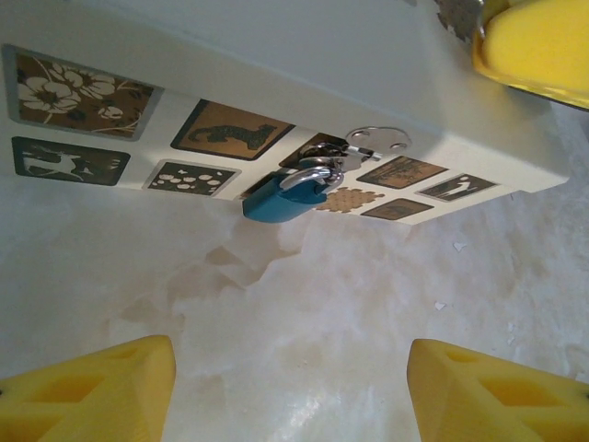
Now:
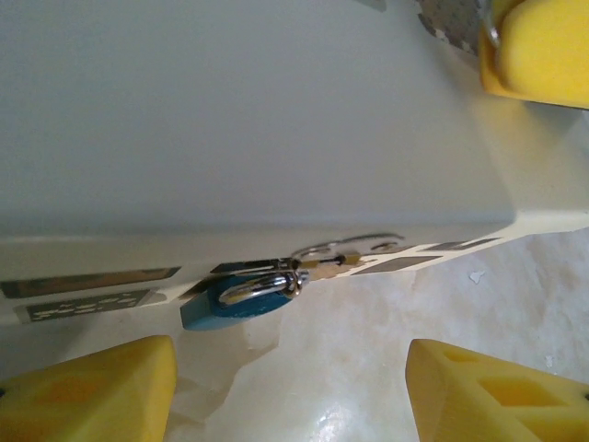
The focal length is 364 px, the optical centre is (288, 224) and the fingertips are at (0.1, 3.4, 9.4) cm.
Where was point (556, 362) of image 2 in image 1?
[516, 329]
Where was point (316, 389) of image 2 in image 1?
[324, 290]
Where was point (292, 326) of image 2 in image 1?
[312, 241]
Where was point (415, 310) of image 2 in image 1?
[406, 257]
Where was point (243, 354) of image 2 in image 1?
[275, 251]
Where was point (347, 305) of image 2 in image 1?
[354, 238]
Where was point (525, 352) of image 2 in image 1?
[490, 314]
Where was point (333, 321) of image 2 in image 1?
[342, 247]
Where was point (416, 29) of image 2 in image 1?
[433, 22]
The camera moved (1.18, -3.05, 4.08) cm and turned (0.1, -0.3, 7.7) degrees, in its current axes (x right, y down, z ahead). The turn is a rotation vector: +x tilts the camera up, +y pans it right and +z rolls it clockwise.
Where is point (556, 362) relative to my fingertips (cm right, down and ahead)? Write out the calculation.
In image 1: (516, 329)
Lens distortion: small
Without the rotation = (516, 329) rotated by (-0.1, 0.3, -7.7) degrees = (531, 298)
Parallax in y = 298 - 362 = -64 px
Pixels from centre = 298 - 224 = 74 px
Depth = (focal length * move down - pixels from centre * move ahead) / parallax = (364 * (-3.05) - 74 * 4.08) / (-64) = (-1110.2 - 301.92) / (-64) = -1412.12 / (-64) = 22.1 cm
Right of the camera ≈ 16.6 cm
Down from the camera ≈ 8.5 cm
Offset = (right, down, depth) - fingertips = (16.6, 8.5, 22.1) - (0.1, 3.4, 9.4) = (16.5, 5.1, 12.7) cm
Between the fingers? no
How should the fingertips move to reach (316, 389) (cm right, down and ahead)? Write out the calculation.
In image 1: (324, 290)
Lens distortion: small
Without the rotation = (324, 290) rotated by (-0.1, 0.3, -7.7) degrees = (335, 285)
Parallax in y = 285 - 389 = -104 px
Pixels from centre = 285 - 224 = 61 px
Depth = (focal length * move down - pixels from centre * move ahead) / parallax = (364 * (-3.05) - 61 * 4.08) / (-104) = (-1110.2 - 248.88) / (-104) = -1359.08 / (-104) = 13.1 cm
Right of the camera = (x - centre x) * depth / focal length = (316 - 288) * 13.1 / 364 = 1.0 cm
Down from the camera = (y - centre y) * depth / focal length = (389 - 224) * 13.1 / 364 = 5.9 cm
Offset = (right, down, depth) - fingertips = (1.0, 5.9, 13.1) - (0.1, 3.4, 9.4) = (0.9, 2.5, 3.7) cm
Between the fingers? no
